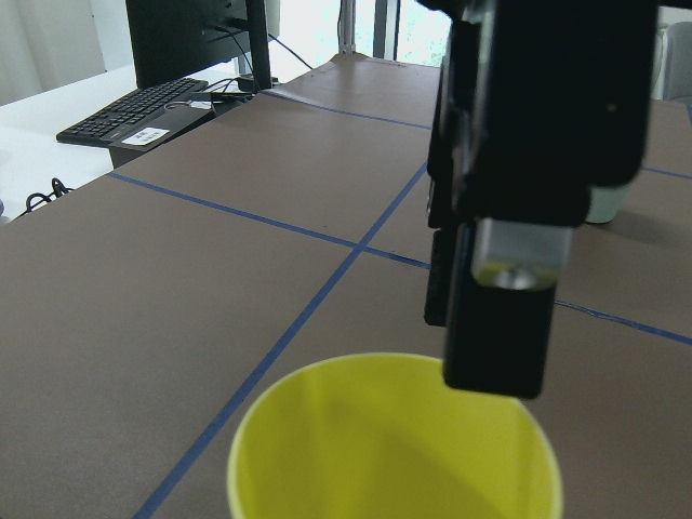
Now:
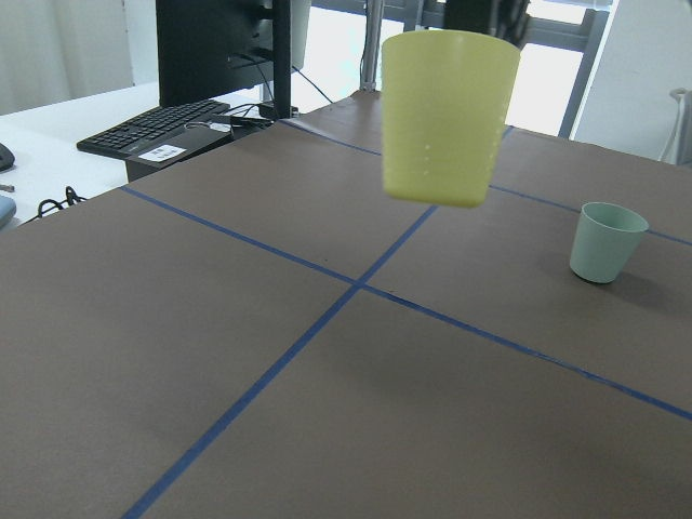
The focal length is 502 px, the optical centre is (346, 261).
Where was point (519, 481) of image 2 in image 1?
[538, 423]
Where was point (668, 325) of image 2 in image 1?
[671, 259]
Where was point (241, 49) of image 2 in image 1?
[215, 21]
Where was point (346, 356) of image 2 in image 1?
[355, 319]
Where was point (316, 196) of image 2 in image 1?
[306, 164]
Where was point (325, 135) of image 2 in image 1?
[309, 102]
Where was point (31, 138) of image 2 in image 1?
[9, 135]
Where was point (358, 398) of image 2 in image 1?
hidden
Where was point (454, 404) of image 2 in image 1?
hidden
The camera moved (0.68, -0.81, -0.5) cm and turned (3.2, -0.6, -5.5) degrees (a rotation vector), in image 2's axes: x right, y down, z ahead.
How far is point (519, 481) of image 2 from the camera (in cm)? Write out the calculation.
Same point in image 1: (538, 423)
Lens distortion: small
Corrected for the turn = (538, 423) rotated by (-3.2, 0.6, 5.5) degrees = (530, 474)
Shift in x = 530 - 519 = 11 px
Pixels from centre = 530 - 346 = 184 px
Depth = (focal length * move right - pixels from centre * move ahead) / shift = (502 * 0.68 - 184 * (-0.5)) / 11 = (341.36 - (-92)) / 11 = 433.36 / 11 = 39.4 cm
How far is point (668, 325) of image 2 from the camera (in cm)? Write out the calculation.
Same point in image 1: (671, 259)
Lens distortion: small
Corrected for the turn = (671, 259) rotated by (-3.2, 0.6, 5.5) degrees = (677, 319)
Shift in x = 677 - 668 = 9 px, too small to triangulate
Depth by eye ≈ 58.3 cm
